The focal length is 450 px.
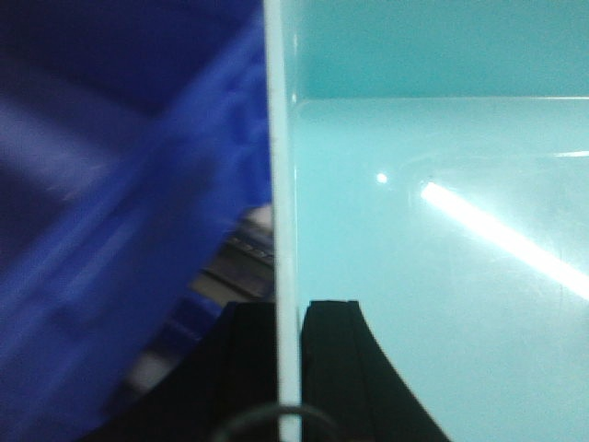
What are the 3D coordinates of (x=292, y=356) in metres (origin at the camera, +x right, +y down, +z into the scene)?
(0.002, 0.028, 0.083)

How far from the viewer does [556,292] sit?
19.3cm

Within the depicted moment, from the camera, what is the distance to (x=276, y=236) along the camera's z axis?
0.111 m

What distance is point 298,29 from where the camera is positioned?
0.578ft

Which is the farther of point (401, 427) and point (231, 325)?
point (231, 325)

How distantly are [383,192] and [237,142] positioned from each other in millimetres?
142

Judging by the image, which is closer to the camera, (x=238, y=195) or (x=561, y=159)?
(x=561, y=159)

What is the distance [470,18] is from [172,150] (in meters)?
0.152

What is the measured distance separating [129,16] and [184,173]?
21.9 cm

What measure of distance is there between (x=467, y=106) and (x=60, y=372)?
245 mm

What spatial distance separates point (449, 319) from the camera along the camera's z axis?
0.605ft

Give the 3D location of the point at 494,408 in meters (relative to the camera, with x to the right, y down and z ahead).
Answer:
(0.081, 0.080, 0.175)

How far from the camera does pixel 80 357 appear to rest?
9.93 inches

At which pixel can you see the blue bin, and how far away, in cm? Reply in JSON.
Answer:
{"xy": [184, 175], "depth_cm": 26.8}

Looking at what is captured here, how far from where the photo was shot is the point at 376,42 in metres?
0.191

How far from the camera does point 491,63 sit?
203 millimetres

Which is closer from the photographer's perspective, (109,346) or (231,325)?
(231,325)

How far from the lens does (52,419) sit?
0.246 m
